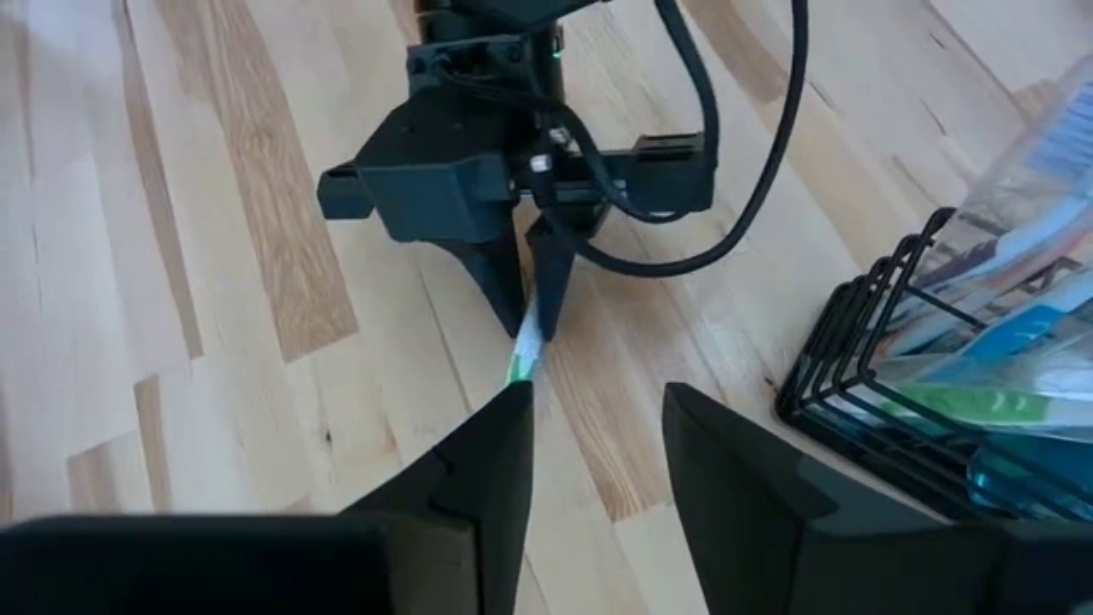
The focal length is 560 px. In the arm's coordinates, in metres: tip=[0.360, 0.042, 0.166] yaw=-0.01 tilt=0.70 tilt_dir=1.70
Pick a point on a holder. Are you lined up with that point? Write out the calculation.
Holder: pixel (924, 376)
Where the gripper would land if lowered straight down: (608, 464)
Error right in the image: about 0.108 m
Error up in the image: about 0.022 m
Image right, in the arm's axes = (cos(yaw), sin(yaw)) = (cos(-0.01), sin(-0.01)) = (1.000, -0.010)
Image up, in the arm's axes = (-sin(yaw), cos(yaw)) = (0.010, 1.000)
Move = error right * image right + error up * image up = 0.108 * (1.000, -0.010) + 0.022 * (0.010, 1.000) = (0.108, 0.021) m
Target = tip + move = (0.360, 0.042) + (0.108, 0.021) = (0.468, 0.063) m
Length of the move = sqrt(0.108^2 + 0.021^2) = 0.110 m
Lined up (within 0.02 m)? 0.110 >= 0.02, so no
